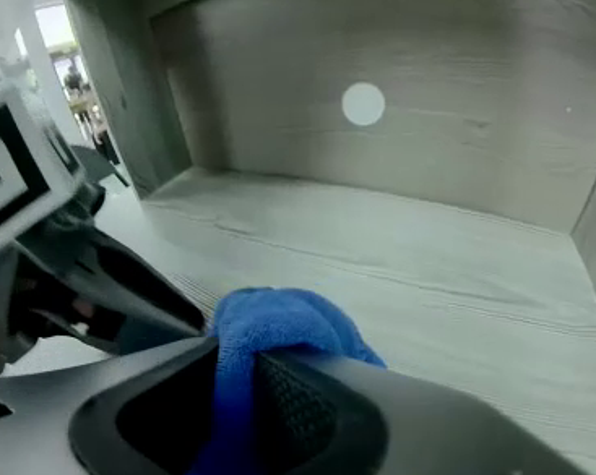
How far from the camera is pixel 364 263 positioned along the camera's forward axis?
233 millimetres

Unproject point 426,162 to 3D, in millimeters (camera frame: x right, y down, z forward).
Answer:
(156, -85, 281)

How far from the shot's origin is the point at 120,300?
101mm

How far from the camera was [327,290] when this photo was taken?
0.692 feet

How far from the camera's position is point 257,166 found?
0.377 metres

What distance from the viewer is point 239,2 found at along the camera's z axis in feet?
0.702

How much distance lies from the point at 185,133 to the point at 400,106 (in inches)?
13.64

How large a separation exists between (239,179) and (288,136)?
10.4cm

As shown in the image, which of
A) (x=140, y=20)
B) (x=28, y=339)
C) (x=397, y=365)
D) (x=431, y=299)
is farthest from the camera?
(x=140, y=20)

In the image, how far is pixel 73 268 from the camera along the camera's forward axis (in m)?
0.085

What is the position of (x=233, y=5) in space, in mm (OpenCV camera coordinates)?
(-64, -285, 218)

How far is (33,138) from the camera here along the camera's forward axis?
57mm

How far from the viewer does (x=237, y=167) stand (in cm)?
39.4

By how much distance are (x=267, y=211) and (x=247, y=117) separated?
0.149m

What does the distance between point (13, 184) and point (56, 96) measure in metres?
3.806

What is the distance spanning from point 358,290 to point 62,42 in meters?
4.329

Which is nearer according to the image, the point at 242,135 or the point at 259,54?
the point at 259,54

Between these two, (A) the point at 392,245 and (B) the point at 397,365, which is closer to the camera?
(B) the point at 397,365

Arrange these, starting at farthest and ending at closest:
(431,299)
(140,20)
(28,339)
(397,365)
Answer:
1. (140,20)
2. (431,299)
3. (397,365)
4. (28,339)

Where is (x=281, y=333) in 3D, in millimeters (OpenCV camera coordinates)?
(-6, 41, 103)

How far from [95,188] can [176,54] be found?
309 millimetres

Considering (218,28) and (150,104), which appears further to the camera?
(150,104)

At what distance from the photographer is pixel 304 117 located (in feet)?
0.982
